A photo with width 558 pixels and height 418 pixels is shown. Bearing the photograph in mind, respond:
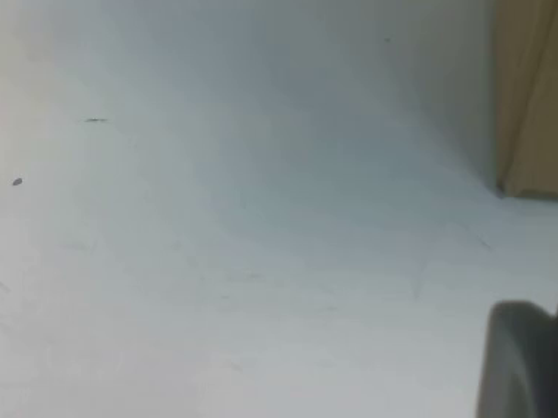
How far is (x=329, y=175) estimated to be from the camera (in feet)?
1.12

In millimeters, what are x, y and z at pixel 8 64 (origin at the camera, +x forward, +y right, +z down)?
(395, -123, -66)

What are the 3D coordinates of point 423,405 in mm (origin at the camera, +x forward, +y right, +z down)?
(266, 42, 57)

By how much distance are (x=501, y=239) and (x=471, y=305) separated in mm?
35

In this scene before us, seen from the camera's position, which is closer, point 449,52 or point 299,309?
point 299,309

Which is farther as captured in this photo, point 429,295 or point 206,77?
point 206,77

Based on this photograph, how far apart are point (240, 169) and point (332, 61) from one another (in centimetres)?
8.6

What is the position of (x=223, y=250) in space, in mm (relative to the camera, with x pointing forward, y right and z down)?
(310, -20, 15)

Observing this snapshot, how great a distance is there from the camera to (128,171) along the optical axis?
1.120ft

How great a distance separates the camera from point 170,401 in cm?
26.4

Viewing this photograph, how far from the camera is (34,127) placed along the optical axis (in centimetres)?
36.1

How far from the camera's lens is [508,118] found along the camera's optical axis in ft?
1.05

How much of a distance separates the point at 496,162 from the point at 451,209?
3.3 centimetres

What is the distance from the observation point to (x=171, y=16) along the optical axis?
0.43 metres

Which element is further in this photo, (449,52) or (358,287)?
(449,52)

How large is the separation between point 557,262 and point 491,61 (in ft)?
0.40

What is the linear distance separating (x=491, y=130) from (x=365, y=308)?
4.40 inches

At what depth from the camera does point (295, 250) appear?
1.021 ft

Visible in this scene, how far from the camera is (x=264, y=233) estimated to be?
0.32m

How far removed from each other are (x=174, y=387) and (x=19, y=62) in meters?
0.20

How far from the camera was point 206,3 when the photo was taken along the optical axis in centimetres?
43.7
